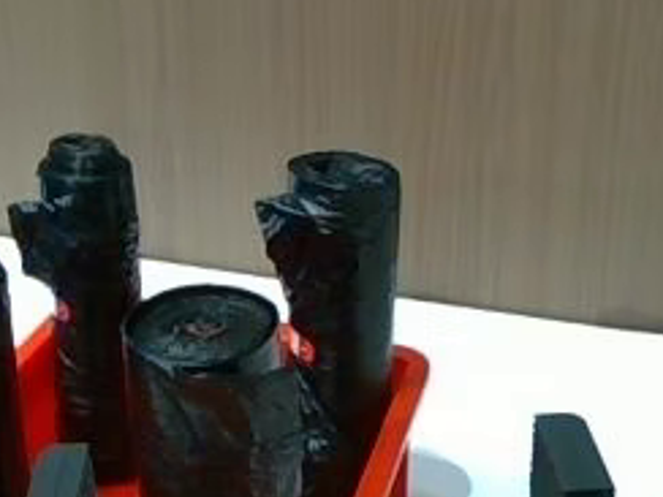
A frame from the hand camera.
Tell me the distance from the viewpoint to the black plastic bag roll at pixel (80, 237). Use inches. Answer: 17.5 inches
